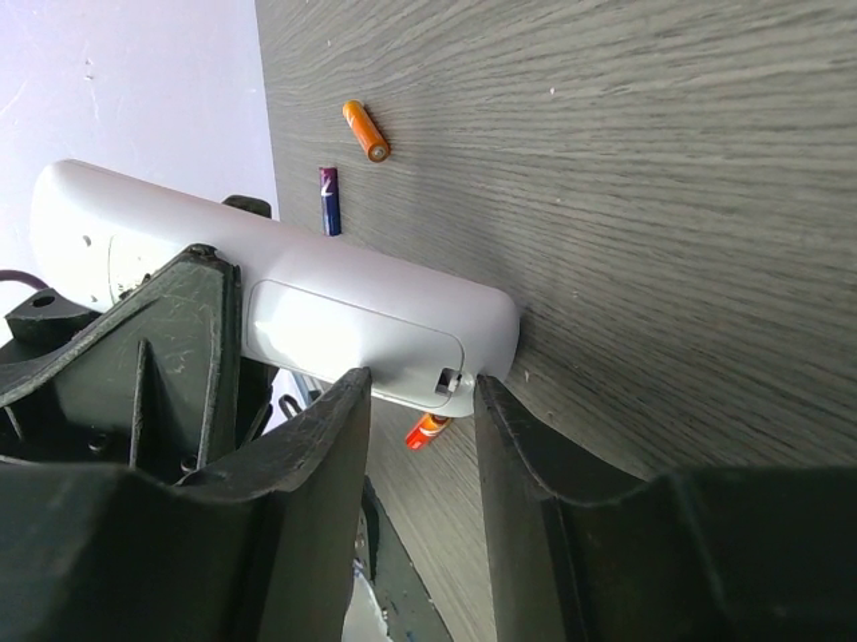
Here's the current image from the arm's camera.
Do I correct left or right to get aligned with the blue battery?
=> Left, I think.
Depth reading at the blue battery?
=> Maybe 32 cm.
